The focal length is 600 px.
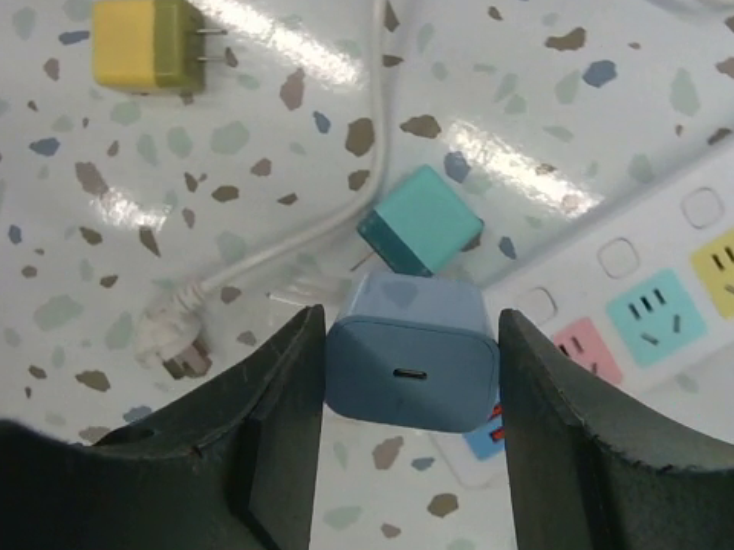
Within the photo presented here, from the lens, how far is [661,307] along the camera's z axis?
0.25 metres

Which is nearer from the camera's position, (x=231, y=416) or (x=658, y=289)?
(x=231, y=416)

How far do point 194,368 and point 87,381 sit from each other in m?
0.06

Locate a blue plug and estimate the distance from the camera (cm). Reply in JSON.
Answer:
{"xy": [410, 373], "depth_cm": 14.5}

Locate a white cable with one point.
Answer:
(376, 75)

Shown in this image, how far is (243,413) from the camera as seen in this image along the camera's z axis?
8.5cm

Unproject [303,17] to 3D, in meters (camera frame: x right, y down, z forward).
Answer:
(-0.031, -0.126, 0.293)

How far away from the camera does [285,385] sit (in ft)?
0.33

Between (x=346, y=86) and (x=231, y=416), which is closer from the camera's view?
(x=231, y=416)

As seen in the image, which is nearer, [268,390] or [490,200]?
[268,390]

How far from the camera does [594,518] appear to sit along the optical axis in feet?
0.22

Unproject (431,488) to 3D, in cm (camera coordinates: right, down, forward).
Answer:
(3.3, 10.9, 30.9)

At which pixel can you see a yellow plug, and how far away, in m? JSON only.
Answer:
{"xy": [147, 42], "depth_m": 0.278}

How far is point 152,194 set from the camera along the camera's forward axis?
1.033 ft

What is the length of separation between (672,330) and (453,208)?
0.363 feet

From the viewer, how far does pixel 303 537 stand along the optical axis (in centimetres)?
11.6

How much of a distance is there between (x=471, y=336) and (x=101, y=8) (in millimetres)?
245

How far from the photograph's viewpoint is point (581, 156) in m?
0.28

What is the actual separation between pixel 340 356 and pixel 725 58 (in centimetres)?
24.4

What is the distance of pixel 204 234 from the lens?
12.32 inches

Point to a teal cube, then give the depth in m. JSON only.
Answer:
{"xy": [422, 220], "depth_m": 0.270}

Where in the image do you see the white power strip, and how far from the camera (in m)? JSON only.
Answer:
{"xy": [705, 210], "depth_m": 0.247}
